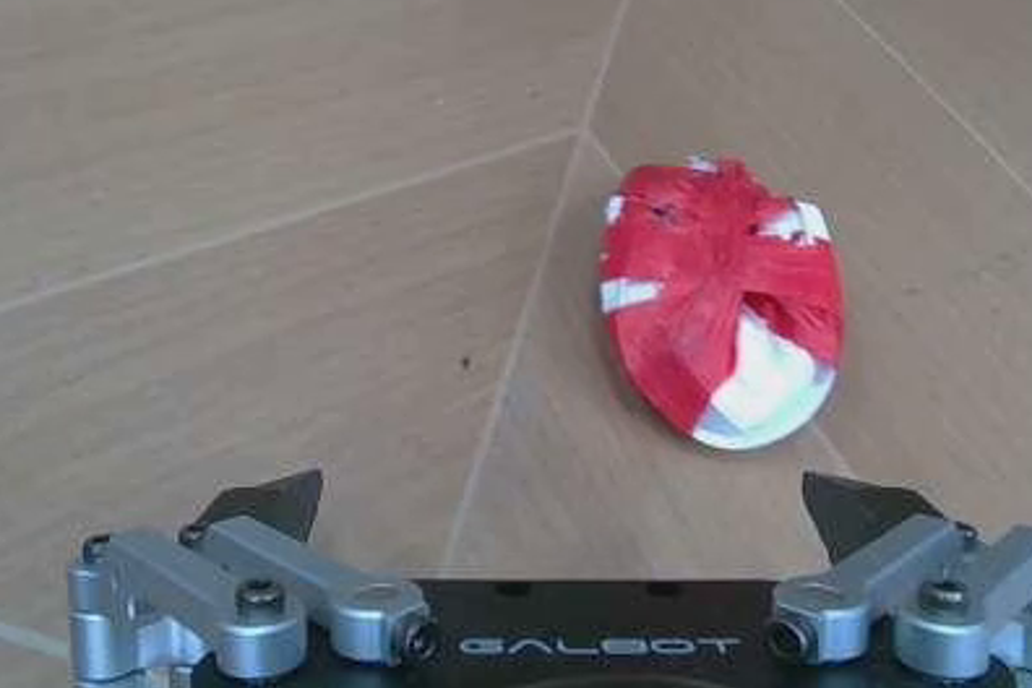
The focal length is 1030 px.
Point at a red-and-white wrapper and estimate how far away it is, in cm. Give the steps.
Location: (720, 269)
Edges: (608, 320), (840, 287)
Size in the image = √((840 − 608)² + (320 − 287)²) = 234 px
True size ≈ 6.2 cm
Distance from the camera = focal length × true size / size in the image = 1030 × 6.2 / 234 = 27.3 cm
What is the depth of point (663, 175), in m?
0.29
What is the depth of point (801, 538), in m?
0.27
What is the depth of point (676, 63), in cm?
37.3
